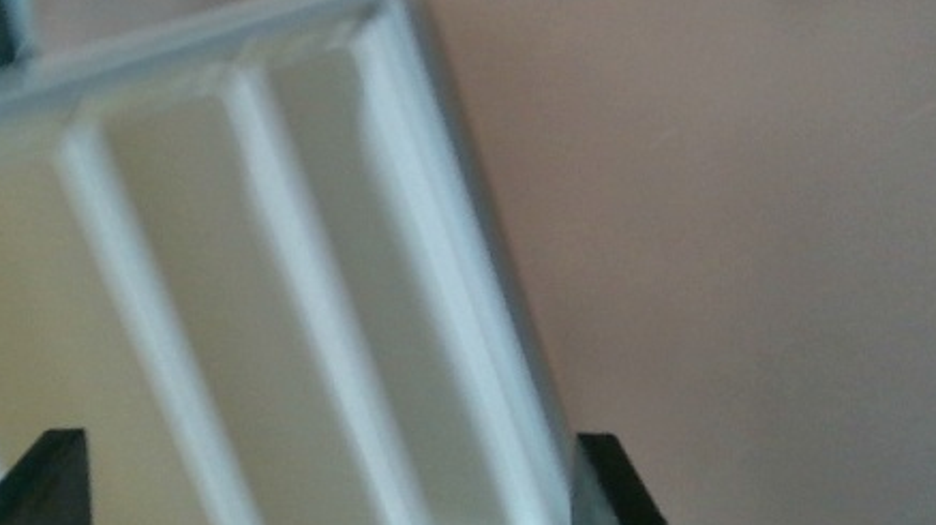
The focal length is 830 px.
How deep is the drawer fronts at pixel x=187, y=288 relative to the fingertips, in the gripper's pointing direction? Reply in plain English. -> The gripper's remaining advance to be level with the drawer fronts at pixel x=187, y=288 is 12.5 centimeters.
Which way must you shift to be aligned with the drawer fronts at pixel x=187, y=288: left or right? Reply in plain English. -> To center on the drawer fronts at pixel x=187, y=288, the arm must translate left.
